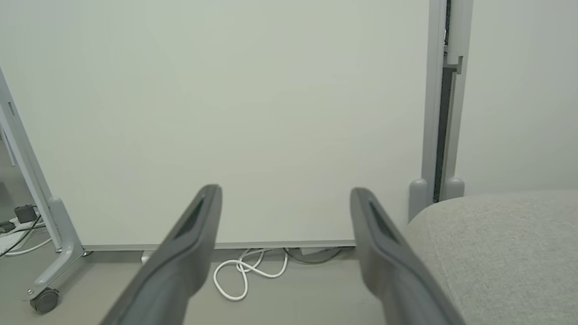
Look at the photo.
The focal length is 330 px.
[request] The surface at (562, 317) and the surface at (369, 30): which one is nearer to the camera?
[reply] the surface at (562, 317)
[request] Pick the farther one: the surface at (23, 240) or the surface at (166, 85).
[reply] the surface at (23, 240)
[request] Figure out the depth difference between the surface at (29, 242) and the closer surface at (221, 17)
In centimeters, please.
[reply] 48.1cm
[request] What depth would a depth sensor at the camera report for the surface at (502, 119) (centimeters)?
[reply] 66.8cm
